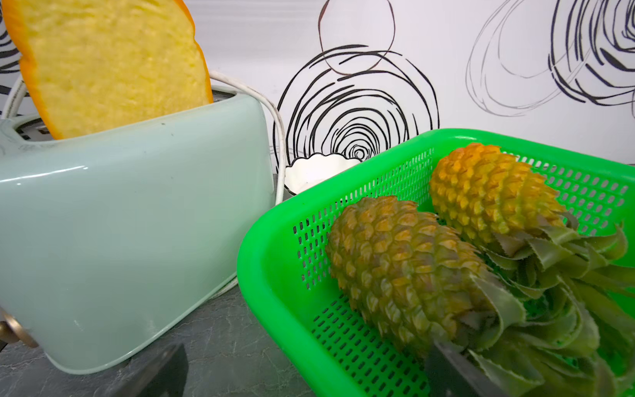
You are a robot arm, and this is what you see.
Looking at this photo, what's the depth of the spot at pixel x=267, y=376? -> Roughly 0.196 m
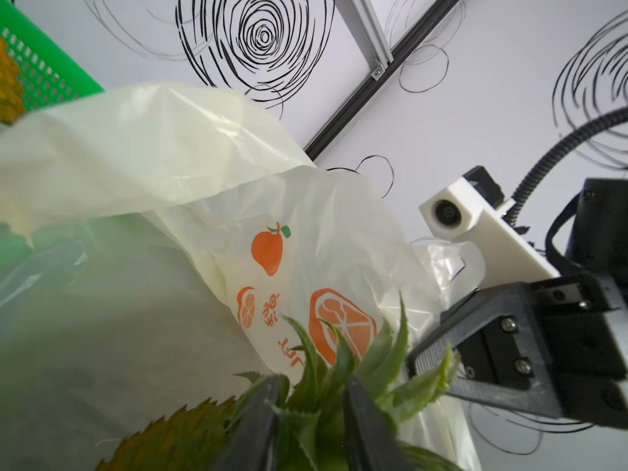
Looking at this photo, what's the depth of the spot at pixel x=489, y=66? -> Roughly 0.617 m
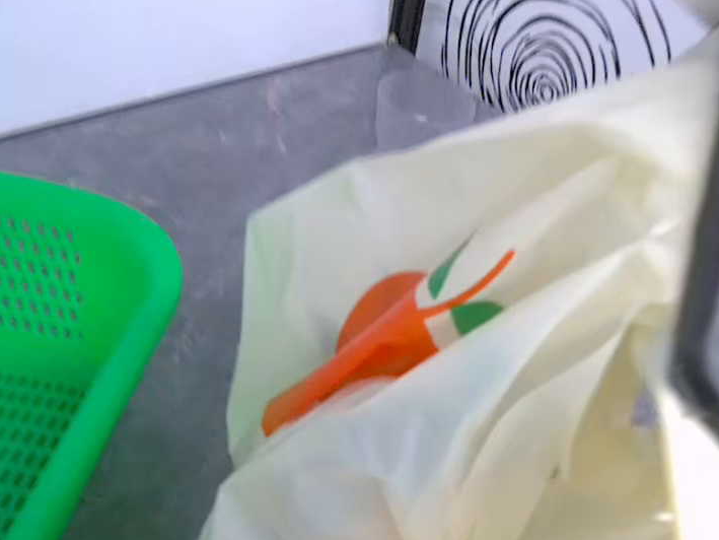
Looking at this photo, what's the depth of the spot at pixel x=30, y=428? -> Roughly 0.406 m
